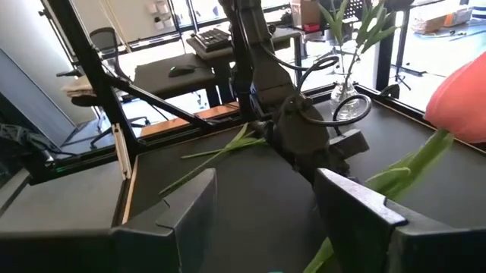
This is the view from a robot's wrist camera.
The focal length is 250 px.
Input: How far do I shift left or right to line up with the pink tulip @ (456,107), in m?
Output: 0.091 m to the right.
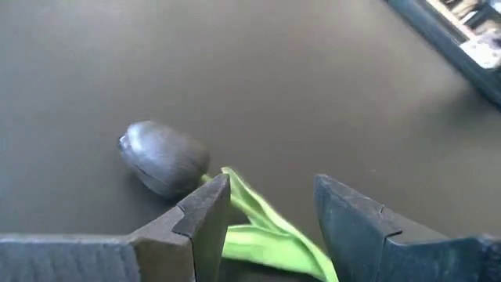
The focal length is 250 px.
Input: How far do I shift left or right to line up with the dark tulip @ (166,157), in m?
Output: 0.050 m to the left.
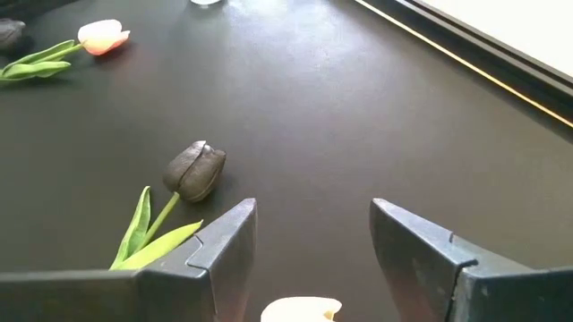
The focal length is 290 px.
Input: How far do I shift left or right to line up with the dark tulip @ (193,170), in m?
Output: 0.079 m to the left.
